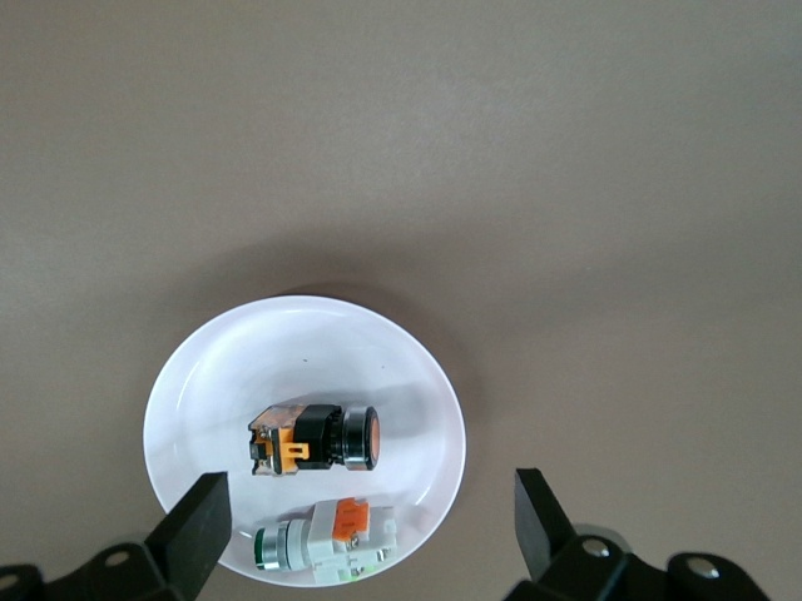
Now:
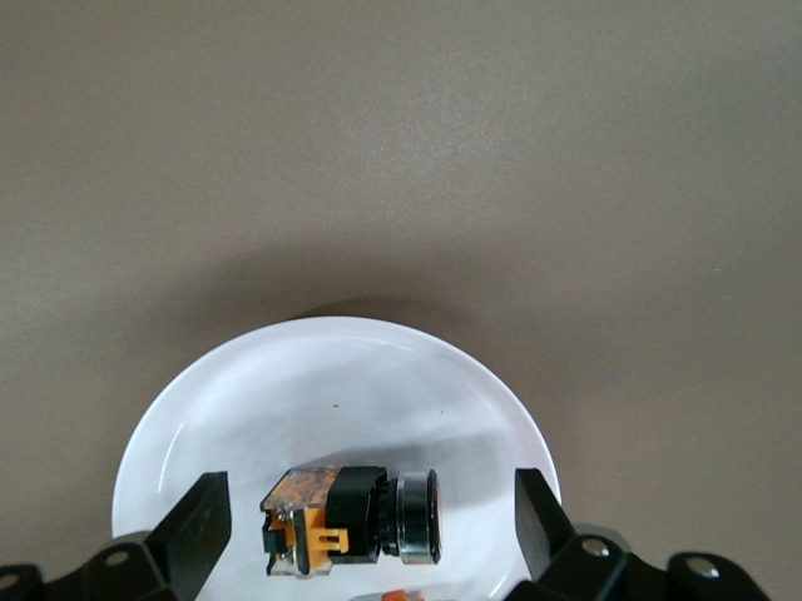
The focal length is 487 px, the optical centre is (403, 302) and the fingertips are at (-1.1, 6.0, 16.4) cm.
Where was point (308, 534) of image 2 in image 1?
[281, 446]
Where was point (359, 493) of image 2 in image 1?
[317, 420]
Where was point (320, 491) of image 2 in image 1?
[290, 419]
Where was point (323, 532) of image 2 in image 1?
[292, 445]
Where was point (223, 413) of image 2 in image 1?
[221, 365]
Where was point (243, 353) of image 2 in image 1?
[237, 320]
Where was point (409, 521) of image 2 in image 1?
[351, 440]
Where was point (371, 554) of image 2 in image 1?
[325, 462]
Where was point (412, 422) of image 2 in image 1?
[361, 374]
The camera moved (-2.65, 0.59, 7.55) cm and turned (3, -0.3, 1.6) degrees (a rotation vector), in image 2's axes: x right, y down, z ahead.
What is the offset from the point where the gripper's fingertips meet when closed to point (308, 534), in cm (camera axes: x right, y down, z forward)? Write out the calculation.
In image 1: (281, 446)
Lens distortion: small
Corrected for the turn = (281, 446) rotated by (-3, 0.3, -1.6) degrees = (286, 477)
Disparity in y = 477 − 534 = -57 px
Pixels from centre = 477 − 302 = 175 px
Depth = (focal length × move down − pixels from centre × move ahead) ÷ disparity = (487 × 0.59 − 175 × 7.55) ÷ (-57) = (287.33 − 1321.25) ÷ (-57) = -1033.92 ÷ (-57) = 18.1 cm
Right of the camera = (x − centre x) × depth ÷ focal length = (308 − 403) × 18.1 ÷ 487 = -3.5 cm
Down from the camera = (y − centre y) × depth ÷ focal length = (534 − 302) × 18.1 ÷ 487 = 8.6 cm
Offset = (right, down, depth) − fingertips = (-3.5, 8.6, 18.1) − (-1.1, 6.0, 16.4) = (-2.4, 2.6, 1.7) cm
Would the fingertips close on that exact spot? no
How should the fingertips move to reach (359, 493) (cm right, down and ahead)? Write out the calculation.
In image 1: (317, 420)
Lens distortion: small
Corrected for the turn = (317, 420) rotated by (-3, 0.3, -1.6) degrees = (322, 450)
Disparity in y = 450 − 493 = -43 px
Pixels from centre = 450 − 302 = 148 px
Depth = (focal length × move down − pixels from centre × move ahead) ÷ disparity = (487 × 0.59 − 148 × 7.55) ÷ (-43) = (287.33 − 1117.4) ÷ (-43) = -830.07 ÷ (-43) = 19.3 cm
Right of the camera = (x − centre x) × depth ÷ focal length = (359 − 403) × 19.3 ÷ 487 = -1.7 cm
Down from the camera = (y − centre y) × depth ÷ focal length = (493 − 302) × 19.3 ÷ 487 = 7.6 cm
Offset = (right, down, depth) − fingertips = (-1.7, 7.6, 19.3) − (-1.1, 6.0, 16.4) = (-0.6, 1.6, 2.9) cm
Would the fingertips close on that exact spot? no
